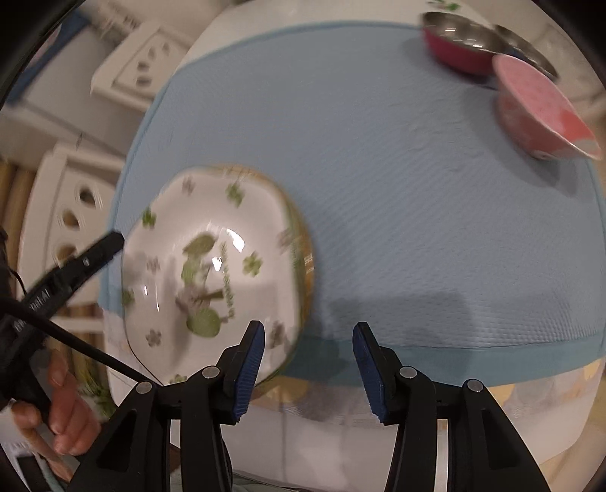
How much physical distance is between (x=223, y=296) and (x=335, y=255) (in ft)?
0.277

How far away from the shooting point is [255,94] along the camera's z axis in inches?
8.25

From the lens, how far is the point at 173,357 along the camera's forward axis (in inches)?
5.97

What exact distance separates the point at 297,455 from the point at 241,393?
0.471 ft

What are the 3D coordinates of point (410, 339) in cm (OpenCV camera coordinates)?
(7.3, 5.0, 14.4)

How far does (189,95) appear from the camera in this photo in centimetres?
24.7

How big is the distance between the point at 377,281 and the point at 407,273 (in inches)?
0.86

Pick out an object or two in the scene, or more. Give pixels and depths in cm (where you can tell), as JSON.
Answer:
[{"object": "blue mat", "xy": [398, 189], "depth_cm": 15.9}, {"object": "bench", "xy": [562, 419]}]

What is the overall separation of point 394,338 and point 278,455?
148mm

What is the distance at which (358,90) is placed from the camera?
178 millimetres

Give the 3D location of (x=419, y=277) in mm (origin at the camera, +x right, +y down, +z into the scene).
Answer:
(79, 7, 148)

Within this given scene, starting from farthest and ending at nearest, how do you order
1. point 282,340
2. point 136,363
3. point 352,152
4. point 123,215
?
point 123,215
point 136,363
point 352,152
point 282,340

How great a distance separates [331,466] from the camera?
145 mm

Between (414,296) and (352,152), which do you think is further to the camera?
(352,152)

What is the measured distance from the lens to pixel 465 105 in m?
0.148

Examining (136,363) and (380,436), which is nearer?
(380,436)

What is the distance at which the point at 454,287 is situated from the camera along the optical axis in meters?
0.140

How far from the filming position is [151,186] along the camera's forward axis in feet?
0.773
